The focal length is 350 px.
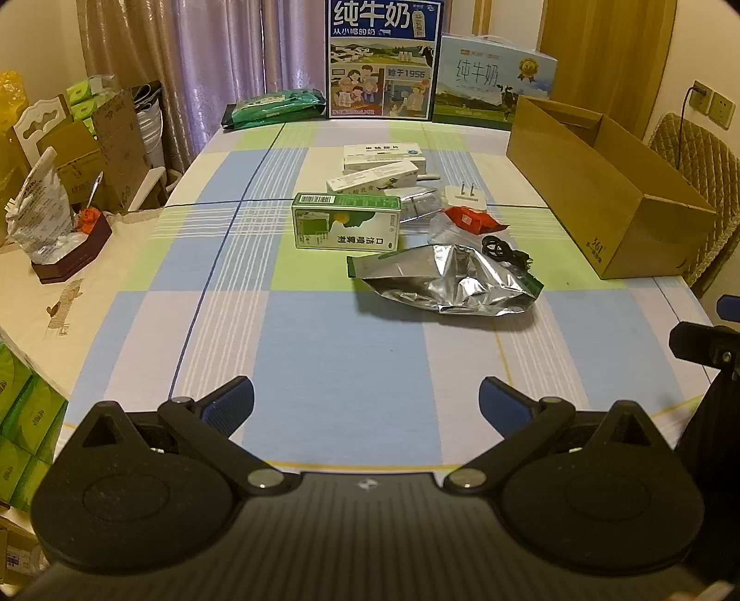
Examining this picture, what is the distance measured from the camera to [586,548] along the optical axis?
0.036m

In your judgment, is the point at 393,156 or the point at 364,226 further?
the point at 393,156

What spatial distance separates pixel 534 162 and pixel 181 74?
153.2cm

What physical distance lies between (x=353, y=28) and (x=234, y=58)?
1.044 m

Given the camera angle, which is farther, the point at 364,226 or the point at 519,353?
the point at 364,226

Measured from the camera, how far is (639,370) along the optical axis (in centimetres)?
28.2

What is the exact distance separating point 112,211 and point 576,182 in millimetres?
1270

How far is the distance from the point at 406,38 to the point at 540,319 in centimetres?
57.1

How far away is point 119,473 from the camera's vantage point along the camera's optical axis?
5.0cm

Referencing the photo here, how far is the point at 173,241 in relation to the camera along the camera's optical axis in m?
0.393

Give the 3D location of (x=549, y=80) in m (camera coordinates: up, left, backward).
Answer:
(0.480, -0.398, -0.575)

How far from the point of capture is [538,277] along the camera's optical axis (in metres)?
0.369

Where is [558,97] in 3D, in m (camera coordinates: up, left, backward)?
(0.548, -0.521, -0.727)

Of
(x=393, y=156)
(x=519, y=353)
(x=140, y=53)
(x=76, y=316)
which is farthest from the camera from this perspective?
(x=140, y=53)

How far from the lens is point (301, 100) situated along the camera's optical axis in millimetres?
615

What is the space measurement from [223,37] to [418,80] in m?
1.138

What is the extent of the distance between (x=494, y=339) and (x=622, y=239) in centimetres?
21.0

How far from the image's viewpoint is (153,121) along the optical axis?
113.3 cm

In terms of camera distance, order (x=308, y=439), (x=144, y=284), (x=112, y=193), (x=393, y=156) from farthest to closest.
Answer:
1. (x=112, y=193)
2. (x=393, y=156)
3. (x=144, y=284)
4. (x=308, y=439)

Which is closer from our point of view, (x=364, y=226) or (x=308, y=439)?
(x=308, y=439)

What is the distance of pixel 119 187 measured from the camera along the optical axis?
915 millimetres

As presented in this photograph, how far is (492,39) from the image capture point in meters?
0.567

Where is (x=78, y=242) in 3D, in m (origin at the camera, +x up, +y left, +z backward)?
(0.156, 0.812, -0.713)
